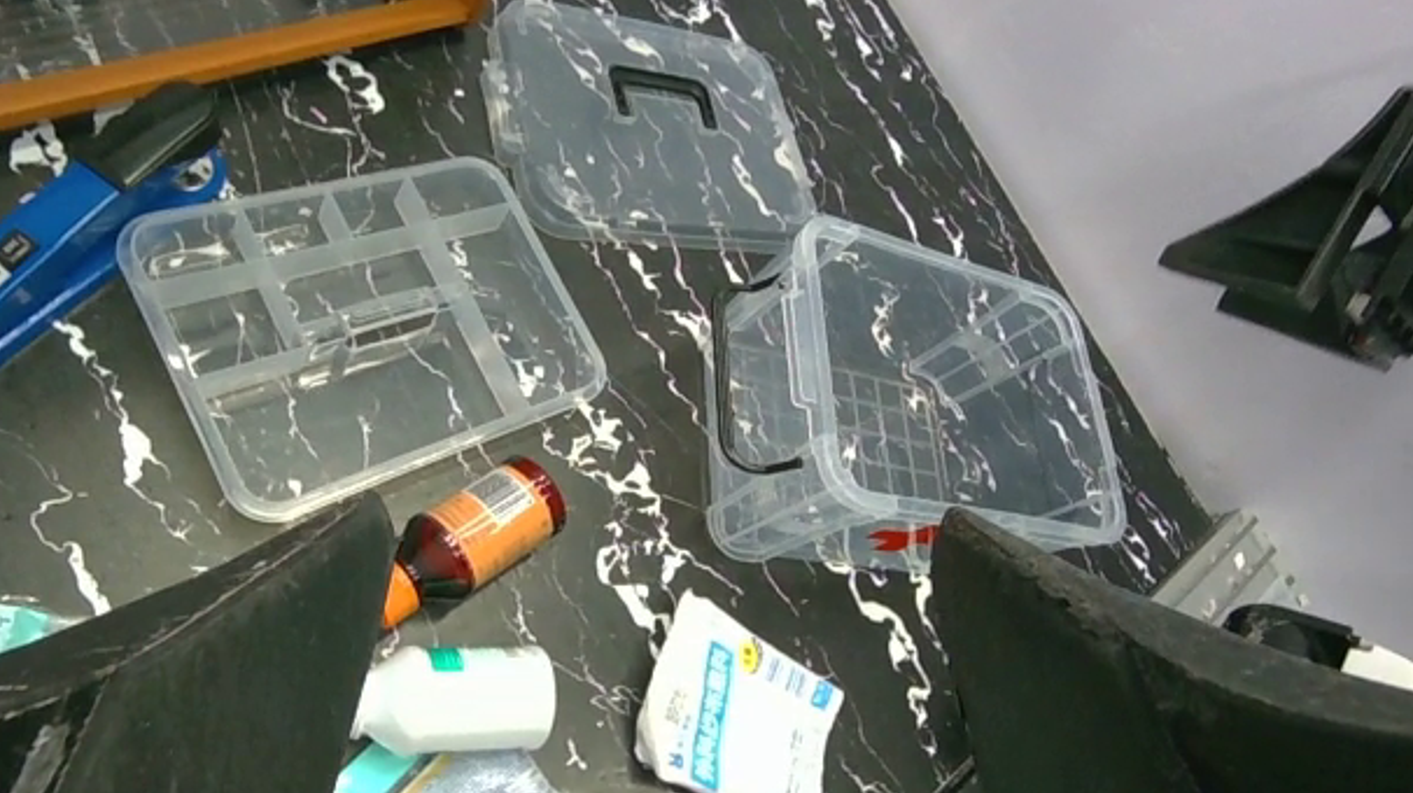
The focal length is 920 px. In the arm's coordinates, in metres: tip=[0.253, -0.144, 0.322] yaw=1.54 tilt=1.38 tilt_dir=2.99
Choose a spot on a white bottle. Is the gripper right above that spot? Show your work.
White bottle: at (441, 698)
Where the gripper would land: (307, 736)
Offset right in the image ~ 0.045 m
Offset up in the image ~ 0.013 m
Image right, in the arm's axes = (cos(yaw), sin(yaw)) = (cos(1.54), sin(1.54)) = (0.031, 1.000)
Image up, in the arm's axes = (-sin(yaw), cos(yaw)) = (-1.000, 0.031)
Move = offset right * image right + offset up * image up = 0.045 * (0.031, 1.000) + 0.013 * (-1.000, 0.031) = (-0.012, 0.045) m
Goal = tip + move = (0.253, -0.144) + (-0.012, 0.045) = (0.241, -0.099) m
Length of the move = sqrt((-0.012)**2 + 0.045**2) = 0.047 m
Lined up (within 0.02 m)? 0.047 >= 0.02, so no
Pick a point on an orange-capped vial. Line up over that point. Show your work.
Orange-capped vial: at (462, 542)
Where the gripper would land: (307, 736)
Offset right in the image ~ 0.046 m
Offset up in the image ~ 0.080 m
Image right, in the arm's axes = (cos(yaw), sin(yaw)) = (cos(1.54), sin(1.54)) = (0.031, 1.000)
Image up, in the arm's axes = (-sin(yaw), cos(yaw)) = (-1.000, 0.031)
Move = offset right * image right + offset up * image up = 0.046 * (0.031, 1.000) + 0.080 * (-1.000, 0.031) = (-0.079, 0.048) m
Goal = tip + move = (0.253, -0.144) + (-0.079, 0.048) = (0.174, -0.096) m
Length of the move = sqrt((-0.079)**2 + 0.048**2) = 0.092 m
Lined up already (within 0.02 m)? 0.092 >= 0.02, so no
